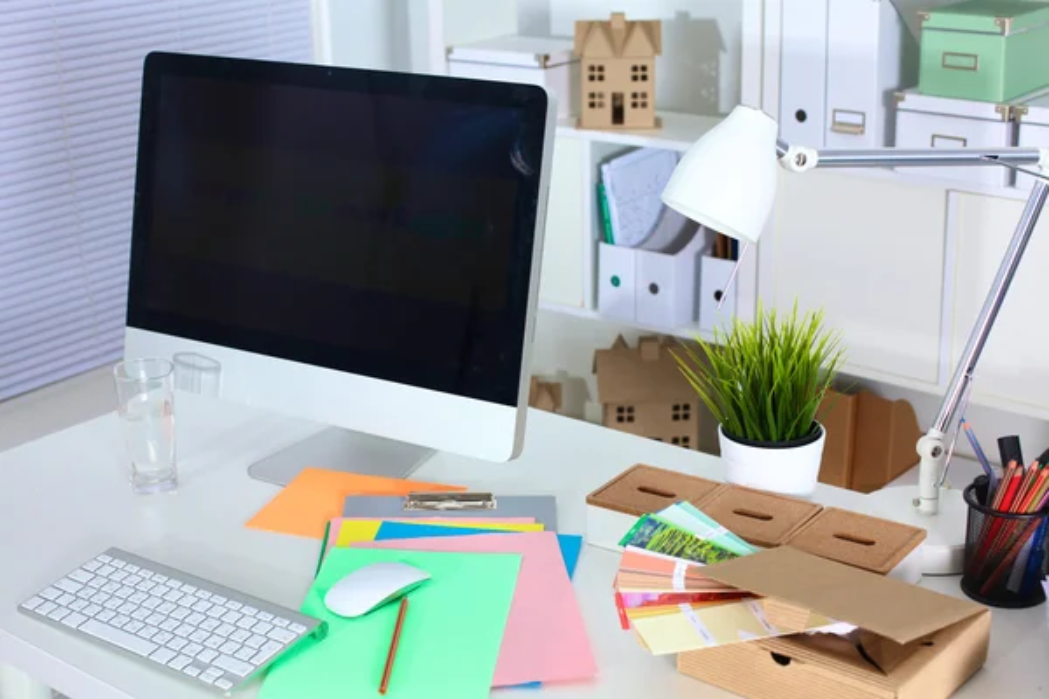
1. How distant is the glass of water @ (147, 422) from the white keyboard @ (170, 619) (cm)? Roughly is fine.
It comes to 35 centimetres.
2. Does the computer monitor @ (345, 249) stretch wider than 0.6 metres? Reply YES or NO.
NO.
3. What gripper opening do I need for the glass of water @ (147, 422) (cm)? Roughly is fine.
About 6 centimetres, judging by the image.
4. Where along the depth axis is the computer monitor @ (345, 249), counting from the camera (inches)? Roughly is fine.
About 84 inches from the camera.
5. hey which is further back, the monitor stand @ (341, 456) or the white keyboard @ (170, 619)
The monitor stand sits farther back.
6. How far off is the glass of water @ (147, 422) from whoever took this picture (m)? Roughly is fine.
The camera is 2.18 metres from the glass of water @ (147, 422).
